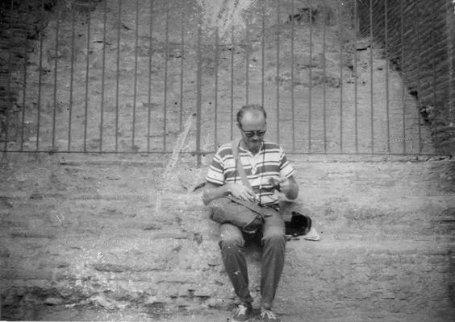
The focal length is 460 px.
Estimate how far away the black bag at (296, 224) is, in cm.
382.0
